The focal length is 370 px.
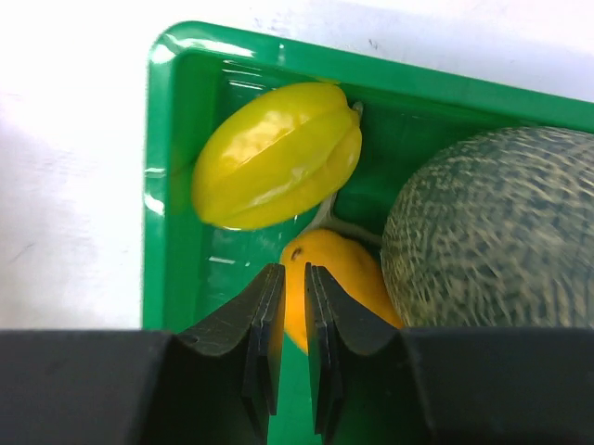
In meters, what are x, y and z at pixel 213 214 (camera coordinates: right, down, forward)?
(-0.042, -0.003, 0.191)

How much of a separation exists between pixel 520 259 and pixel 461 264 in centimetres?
1.8

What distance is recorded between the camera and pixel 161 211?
16.9 cm

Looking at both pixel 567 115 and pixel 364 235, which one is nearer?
pixel 567 115

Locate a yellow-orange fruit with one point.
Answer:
(339,279)

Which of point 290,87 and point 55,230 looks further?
point 55,230

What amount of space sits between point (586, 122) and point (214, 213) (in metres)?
0.173

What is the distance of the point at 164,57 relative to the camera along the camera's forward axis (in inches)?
5.73

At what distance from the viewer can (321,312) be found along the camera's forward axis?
0.091m

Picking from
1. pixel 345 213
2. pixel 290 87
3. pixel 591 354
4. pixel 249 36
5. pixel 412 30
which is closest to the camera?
pixel 591 354

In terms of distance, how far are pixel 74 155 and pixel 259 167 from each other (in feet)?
0.418

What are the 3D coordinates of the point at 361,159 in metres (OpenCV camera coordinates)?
(0.040, -0.037, 0.218)

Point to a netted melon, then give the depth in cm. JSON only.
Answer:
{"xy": [492, 241], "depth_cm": 12.2}

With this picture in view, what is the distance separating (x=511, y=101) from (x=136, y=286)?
0.803 ft

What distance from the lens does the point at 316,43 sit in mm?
195

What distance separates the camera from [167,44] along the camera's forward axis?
0.144m

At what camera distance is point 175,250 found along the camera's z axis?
0.189 m

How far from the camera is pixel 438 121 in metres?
0.208

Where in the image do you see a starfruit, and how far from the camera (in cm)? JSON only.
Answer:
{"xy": [279, 167], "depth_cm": 16.9}

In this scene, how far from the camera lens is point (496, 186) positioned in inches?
4.94
